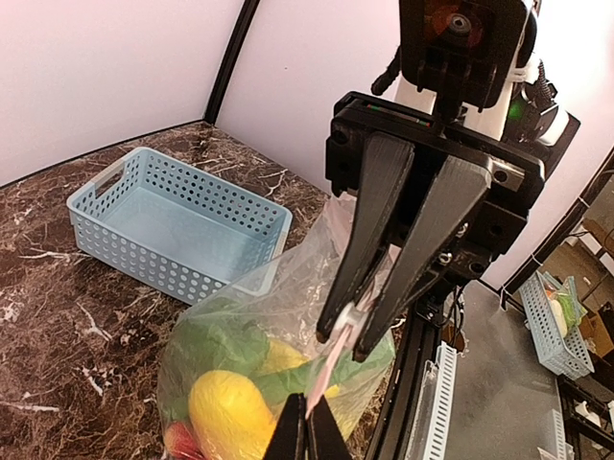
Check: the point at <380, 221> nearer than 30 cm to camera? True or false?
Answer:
True
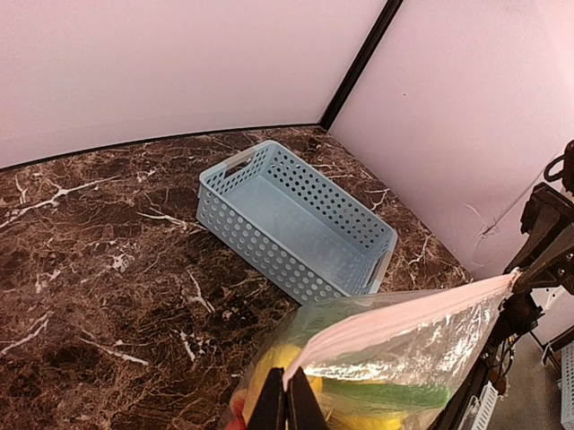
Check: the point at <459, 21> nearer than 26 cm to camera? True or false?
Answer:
False
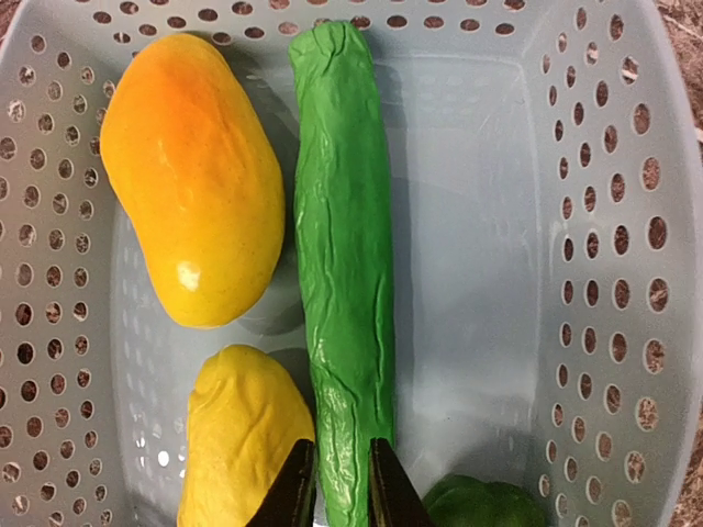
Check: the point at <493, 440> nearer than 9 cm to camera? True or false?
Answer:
False
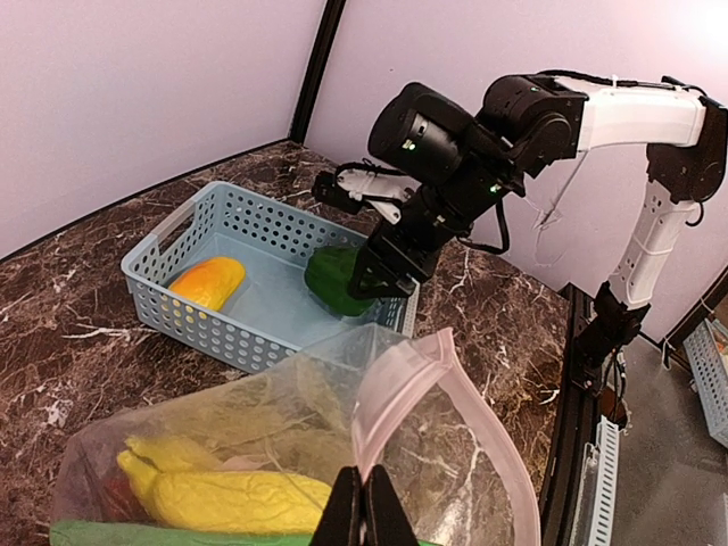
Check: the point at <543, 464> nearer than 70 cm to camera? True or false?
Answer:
True
